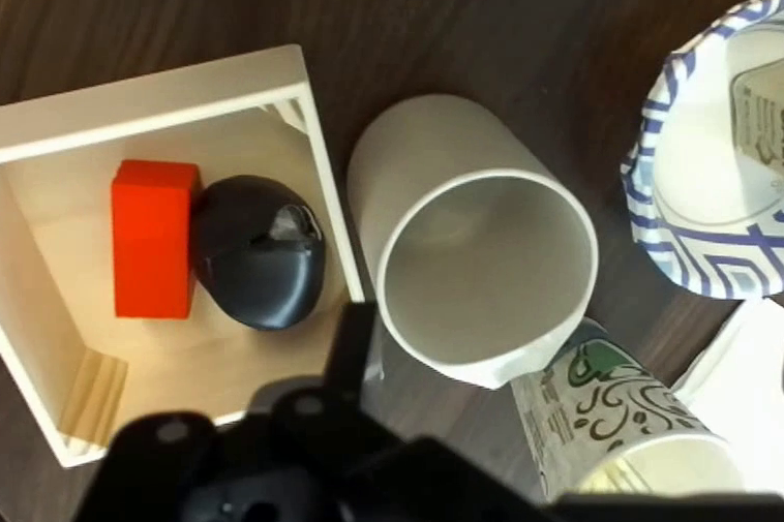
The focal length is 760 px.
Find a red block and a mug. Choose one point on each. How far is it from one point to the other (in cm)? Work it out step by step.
Red block: pixel (151, 241), depth ≈ 29.3 cm
Mug: pixel (449, 137), depth ≈ 27.4 cm
Difference across the image ≈ 12.1 cm
Depth difference = 29.3 - 27.4 = 1.9 cm
Distance = √(difference across the image² + depth difference²) = √(12.1² + 1.9²) = 12.2 cm
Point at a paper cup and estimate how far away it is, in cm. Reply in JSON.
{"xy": [604, 397], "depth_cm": 32.9}
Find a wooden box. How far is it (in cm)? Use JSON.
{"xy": [109, 118], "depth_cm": 25.4}
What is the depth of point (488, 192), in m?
0.347
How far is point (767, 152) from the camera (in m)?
0.342
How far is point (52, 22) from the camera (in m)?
0.286
